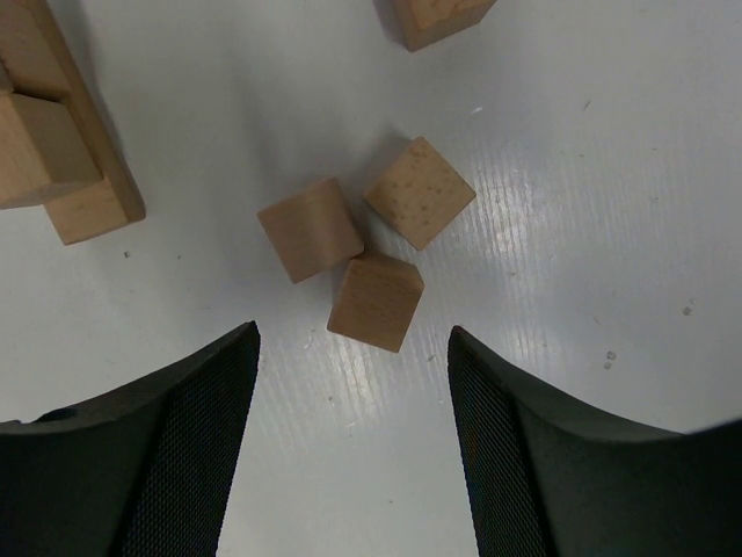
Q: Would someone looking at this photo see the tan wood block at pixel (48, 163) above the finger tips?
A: yes
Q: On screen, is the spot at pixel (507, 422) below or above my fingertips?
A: below
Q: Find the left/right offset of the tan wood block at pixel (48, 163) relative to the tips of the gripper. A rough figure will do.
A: left by 0.10m
